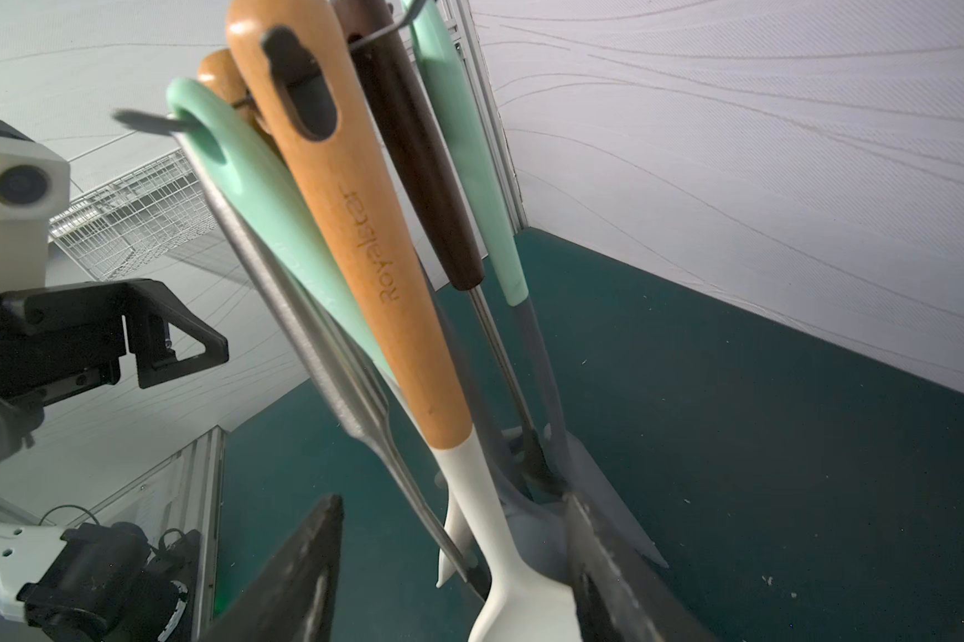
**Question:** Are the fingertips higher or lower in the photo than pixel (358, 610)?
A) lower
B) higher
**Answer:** B

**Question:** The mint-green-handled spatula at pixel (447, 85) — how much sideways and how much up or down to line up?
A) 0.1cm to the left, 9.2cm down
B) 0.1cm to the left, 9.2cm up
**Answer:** B

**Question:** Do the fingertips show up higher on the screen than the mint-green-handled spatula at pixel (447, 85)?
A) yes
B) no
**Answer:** B

